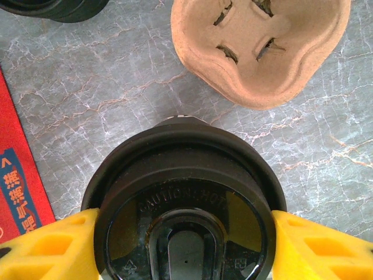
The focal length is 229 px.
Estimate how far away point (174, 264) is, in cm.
8.3
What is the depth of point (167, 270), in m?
0.085
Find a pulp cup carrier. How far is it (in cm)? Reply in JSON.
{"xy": [256, 52], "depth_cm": 18.8}
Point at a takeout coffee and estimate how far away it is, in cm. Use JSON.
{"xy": [185, 204], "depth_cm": 7.9}
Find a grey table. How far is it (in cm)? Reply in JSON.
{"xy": [105, 87], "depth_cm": 21.7}
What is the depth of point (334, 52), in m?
0.213
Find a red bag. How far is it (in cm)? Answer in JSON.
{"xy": [14, 181], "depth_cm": 20.9}
